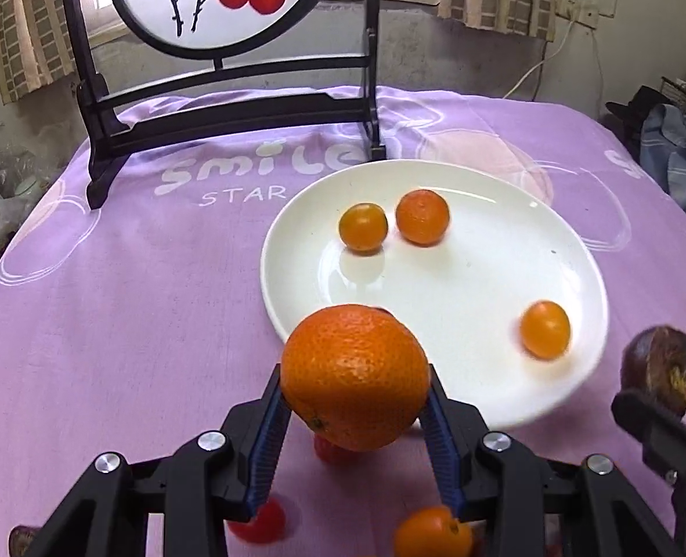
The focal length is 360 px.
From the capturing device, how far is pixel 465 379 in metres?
0.205

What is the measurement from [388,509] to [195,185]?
0.339m

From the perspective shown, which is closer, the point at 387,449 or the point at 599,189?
the point at 387,449

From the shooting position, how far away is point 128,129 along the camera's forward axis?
387 mm

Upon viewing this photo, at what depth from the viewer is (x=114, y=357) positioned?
21.8 cm

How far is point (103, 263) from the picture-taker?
0.276 metres

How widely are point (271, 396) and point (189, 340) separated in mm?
161

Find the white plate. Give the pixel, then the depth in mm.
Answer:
(480, 362), 213 mm

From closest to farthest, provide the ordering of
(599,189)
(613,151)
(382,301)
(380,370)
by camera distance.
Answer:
1. (380,370)
2. (382,301)
3. (599,189)
4. (613,151)

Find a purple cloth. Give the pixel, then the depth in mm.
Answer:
(126,310), 245 mm

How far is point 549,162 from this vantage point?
0.376 m

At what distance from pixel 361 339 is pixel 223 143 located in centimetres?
39.6

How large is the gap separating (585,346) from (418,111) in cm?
38.6

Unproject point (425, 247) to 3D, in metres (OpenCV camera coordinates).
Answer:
(0.067, -0.025, 0.284)

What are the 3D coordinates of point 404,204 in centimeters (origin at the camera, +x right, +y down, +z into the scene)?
(4.8, -5.8, 27.3)

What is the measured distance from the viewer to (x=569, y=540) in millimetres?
52

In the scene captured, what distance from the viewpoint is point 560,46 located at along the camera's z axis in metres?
0.799

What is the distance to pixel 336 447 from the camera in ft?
0.547

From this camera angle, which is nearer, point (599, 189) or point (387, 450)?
point (387, 450)
